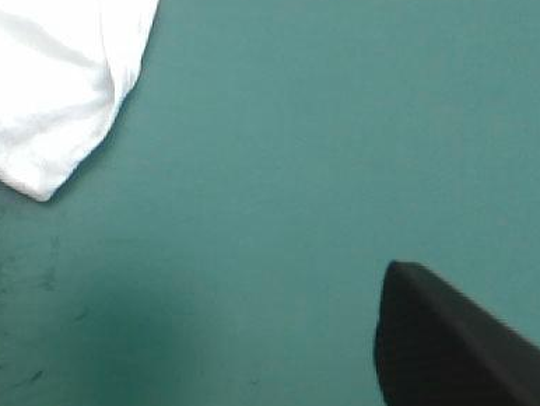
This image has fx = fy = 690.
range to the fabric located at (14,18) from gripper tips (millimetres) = 263
